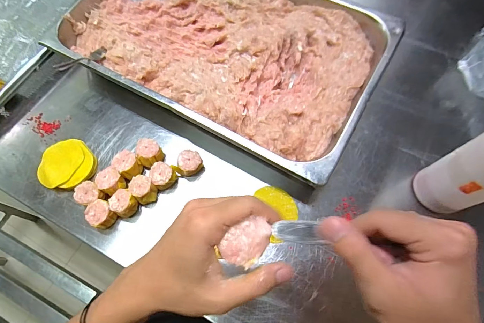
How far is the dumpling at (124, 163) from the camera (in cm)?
43.8
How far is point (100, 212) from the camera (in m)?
0.401
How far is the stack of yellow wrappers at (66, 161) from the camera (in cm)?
45.4
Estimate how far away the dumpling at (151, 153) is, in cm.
44.6
